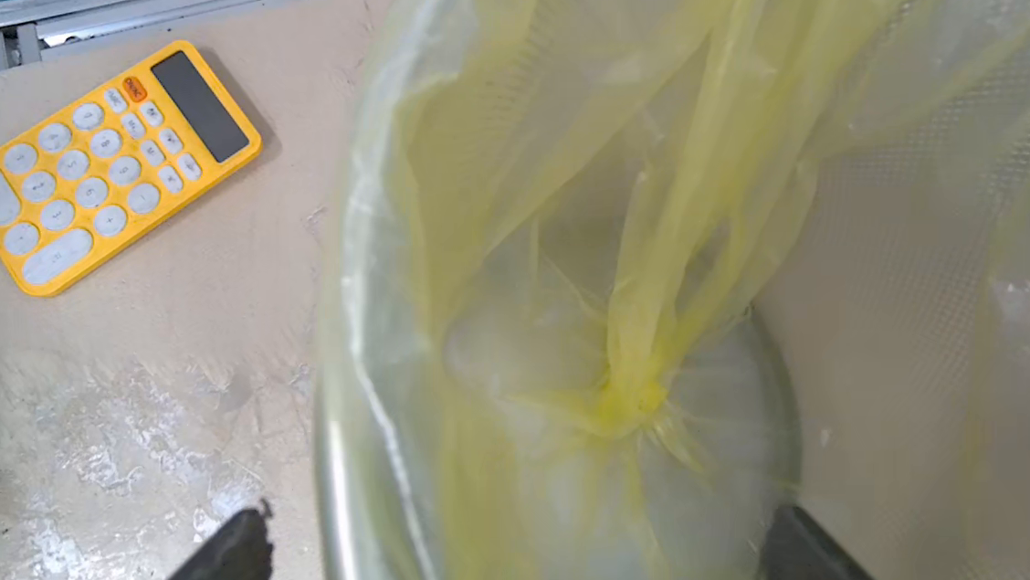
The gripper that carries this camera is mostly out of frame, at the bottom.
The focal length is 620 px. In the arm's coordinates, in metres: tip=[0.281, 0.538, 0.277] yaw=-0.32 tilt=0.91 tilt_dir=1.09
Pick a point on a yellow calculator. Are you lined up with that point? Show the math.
Yellow calculator: pixel (109, 163)
Spot straight below the gripper: (427, 519)
Error right in the picture ≈ -0.190 m
Error up in the picture ≈ 0.169 m
Picture right, in the arm's axes = (cos(yaw), sin(yaw)) = (cos(-0.32), sin(-0.32)) = (0.949, -0.315)
Picture up, in the arm's axes = (-sin(yaw), cos(yaw)) = (0.315, 0.949)
Move = error right * picture right + error up * picture up = -0.190 * (0.949, -0.315) + 0.169 * (0.315, 0.949) = (-0.127, 0.220) m
Goal = tip + move = (0.281, 0.538) + (-0.127, 0.220) = (0.154, 0.758) m
Length of the move = sqrt((-0.127)^2 + 0.220^2) = 0.254 m
Lined up (within 0.02 m)? 0.254 >= 0.02, so no
